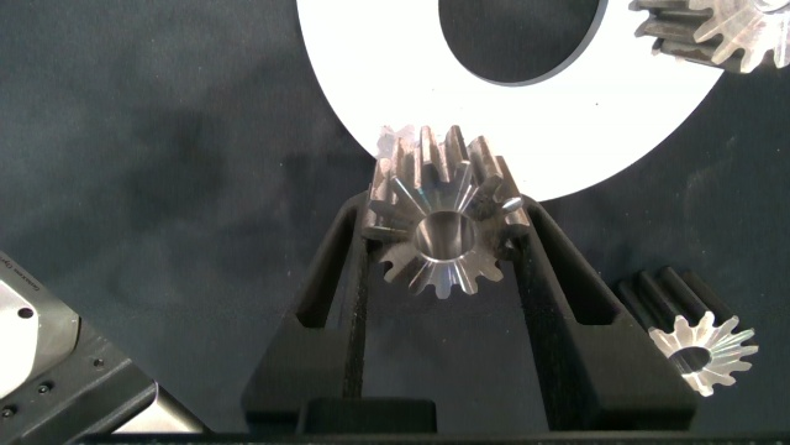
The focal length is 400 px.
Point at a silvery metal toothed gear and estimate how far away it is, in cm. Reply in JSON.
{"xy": [446, 216], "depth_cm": 10.3}
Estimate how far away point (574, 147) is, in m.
0.141
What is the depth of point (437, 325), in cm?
19.1
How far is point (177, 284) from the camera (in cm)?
18.8
